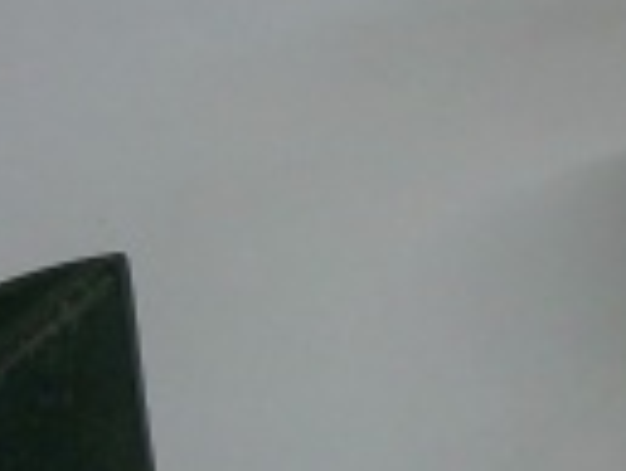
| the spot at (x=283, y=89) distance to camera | 280mm |
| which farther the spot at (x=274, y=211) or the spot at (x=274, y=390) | the spot at (x=274, y=211) |
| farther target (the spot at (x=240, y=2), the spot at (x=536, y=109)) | the spot at (x=240, y=2) |
